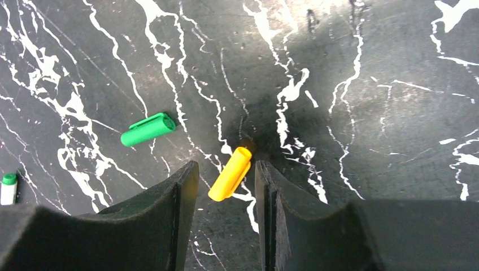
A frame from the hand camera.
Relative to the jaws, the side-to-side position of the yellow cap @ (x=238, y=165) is 0.8 centimetres to the right.
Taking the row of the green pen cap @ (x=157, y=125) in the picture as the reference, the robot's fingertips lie below it.
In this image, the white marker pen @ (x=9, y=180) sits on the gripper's left.
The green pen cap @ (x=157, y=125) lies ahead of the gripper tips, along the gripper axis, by 2.6 centimetres.
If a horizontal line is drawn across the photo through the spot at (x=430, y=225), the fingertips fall above it.
